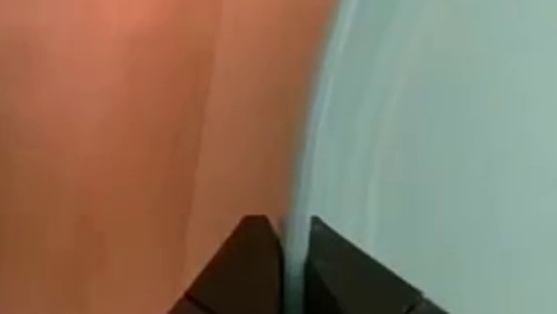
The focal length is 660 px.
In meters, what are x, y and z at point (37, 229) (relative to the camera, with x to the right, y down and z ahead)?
(-0.046, 0.014, 0.121)

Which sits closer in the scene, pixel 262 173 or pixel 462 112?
pixel 462 112

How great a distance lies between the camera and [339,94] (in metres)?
0.110

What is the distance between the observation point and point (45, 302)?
0.123 m

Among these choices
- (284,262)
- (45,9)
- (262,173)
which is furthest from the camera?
(262,173)

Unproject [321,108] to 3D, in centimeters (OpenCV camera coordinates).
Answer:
(0.6, -0.8, 10.4)

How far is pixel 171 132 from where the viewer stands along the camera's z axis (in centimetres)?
13.4

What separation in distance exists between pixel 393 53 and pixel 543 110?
0.036m

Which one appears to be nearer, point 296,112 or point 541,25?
point 541,25

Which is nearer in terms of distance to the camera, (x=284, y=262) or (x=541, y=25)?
(x=284, y=262)

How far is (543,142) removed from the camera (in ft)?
0.434

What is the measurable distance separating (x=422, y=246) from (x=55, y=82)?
0.075 m

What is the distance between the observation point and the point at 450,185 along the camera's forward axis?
123 mm

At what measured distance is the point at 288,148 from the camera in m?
0.149

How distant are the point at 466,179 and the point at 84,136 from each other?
7.3 centimetres

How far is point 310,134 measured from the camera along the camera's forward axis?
0.103 m

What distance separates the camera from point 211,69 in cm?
13.9

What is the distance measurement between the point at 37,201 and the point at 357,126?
0.201ft

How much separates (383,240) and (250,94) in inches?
1.81

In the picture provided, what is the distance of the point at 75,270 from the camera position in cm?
12.5

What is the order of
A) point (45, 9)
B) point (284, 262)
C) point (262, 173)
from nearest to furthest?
point (284, 262) < point (45, 9) < point (262, 173)

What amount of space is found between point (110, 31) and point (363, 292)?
0.077 metres

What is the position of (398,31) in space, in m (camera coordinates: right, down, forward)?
(0.020, -0.022, 0.115)
